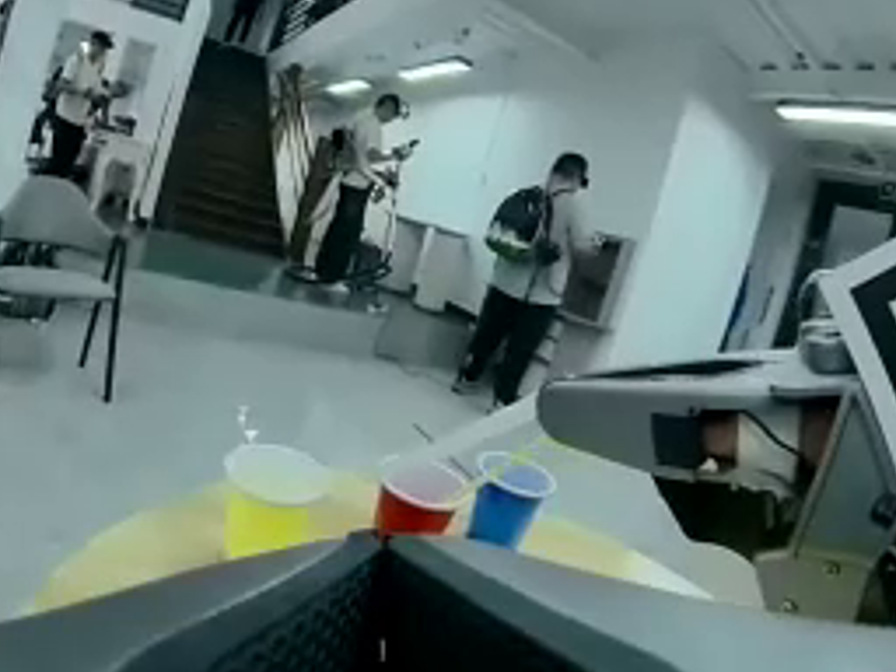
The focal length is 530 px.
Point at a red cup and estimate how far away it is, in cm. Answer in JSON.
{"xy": [421, 495], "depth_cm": 38.7}
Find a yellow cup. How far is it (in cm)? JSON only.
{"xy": [274, 495], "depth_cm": 33.5}
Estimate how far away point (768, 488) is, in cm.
15.1
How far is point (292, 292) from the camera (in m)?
3.84
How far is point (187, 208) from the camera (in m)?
5.25
